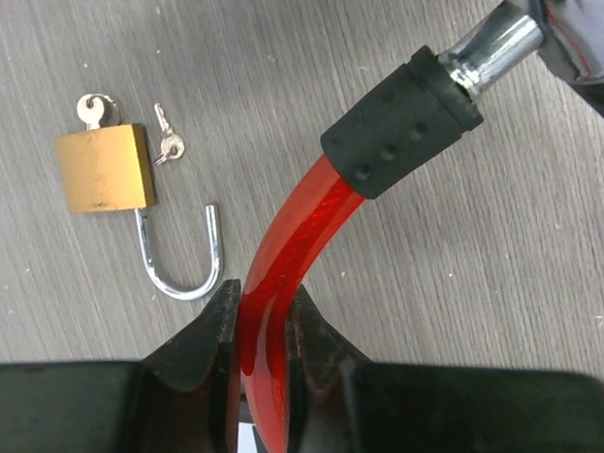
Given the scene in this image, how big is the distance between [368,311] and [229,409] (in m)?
0.153

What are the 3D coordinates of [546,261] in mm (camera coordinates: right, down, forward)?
(107, 16, 204)

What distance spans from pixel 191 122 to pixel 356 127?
19.1 cm

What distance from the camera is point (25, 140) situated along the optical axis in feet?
1.000

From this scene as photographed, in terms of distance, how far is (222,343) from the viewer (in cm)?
9.0

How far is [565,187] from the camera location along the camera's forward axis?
19.6cm

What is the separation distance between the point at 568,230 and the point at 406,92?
15.6 centimetres

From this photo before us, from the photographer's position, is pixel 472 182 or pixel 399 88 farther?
pixel 472 182

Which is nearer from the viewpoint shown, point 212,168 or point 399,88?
point 399,88

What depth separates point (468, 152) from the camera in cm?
20.6

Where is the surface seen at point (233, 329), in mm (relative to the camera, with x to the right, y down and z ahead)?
(-16, 24, 101)

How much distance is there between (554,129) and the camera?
19.3 centimetres

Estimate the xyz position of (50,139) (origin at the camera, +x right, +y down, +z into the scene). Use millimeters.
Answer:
(-174, -60, 296)

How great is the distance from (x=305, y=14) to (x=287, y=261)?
0.163 metres

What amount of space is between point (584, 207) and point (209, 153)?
0.184 m

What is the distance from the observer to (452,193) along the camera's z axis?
21.2 centimetres

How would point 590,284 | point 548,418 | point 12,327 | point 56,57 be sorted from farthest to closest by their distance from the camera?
point 12,327 > point 56,57 > point 590,284 > point 548,418

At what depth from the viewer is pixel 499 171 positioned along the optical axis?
0.667 ft

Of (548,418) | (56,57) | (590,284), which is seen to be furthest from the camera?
(56,57)

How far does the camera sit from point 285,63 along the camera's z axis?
0.227 meters

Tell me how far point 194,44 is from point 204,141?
5.3 cm

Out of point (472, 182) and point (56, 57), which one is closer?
point (472, 182)

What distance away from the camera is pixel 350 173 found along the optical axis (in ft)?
0.282
